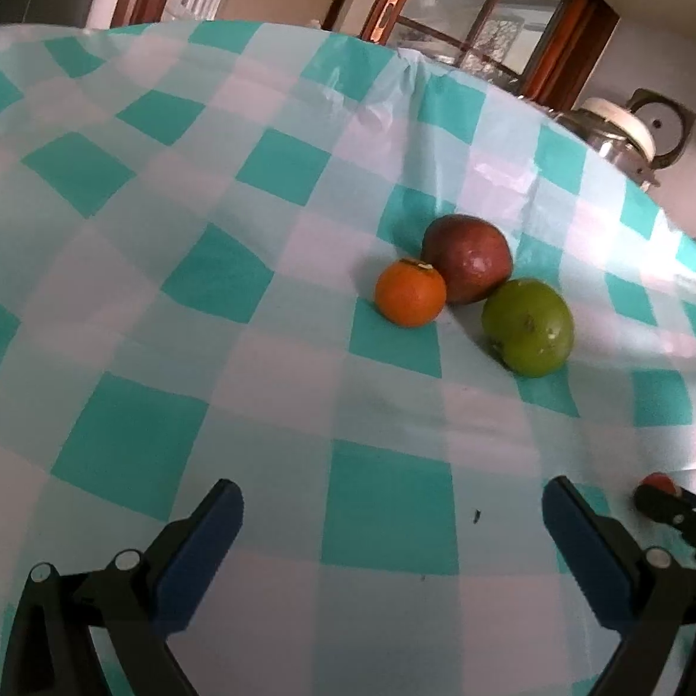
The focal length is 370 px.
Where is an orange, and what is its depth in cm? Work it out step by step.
Pixel: (410, 288)
Endpoints: (385, 269), (434, 318)
Span in pixels = √((434 − 385)² + (318 − 269)²) = 69 px
Physical span ≈ 4.2 cm
Distance = focal length × physical span / span in pixels = 370 × 4.2 / 69 = 22.5 cm
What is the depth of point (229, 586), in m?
0.10
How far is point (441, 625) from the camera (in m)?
0.12
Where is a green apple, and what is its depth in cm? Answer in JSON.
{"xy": [525, 320], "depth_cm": 21.1}
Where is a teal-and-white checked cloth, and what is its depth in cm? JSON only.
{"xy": [163, 221], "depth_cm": 15.6}
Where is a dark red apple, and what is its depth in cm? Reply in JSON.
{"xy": [466, 248], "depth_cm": 21.7}
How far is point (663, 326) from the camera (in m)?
0.29
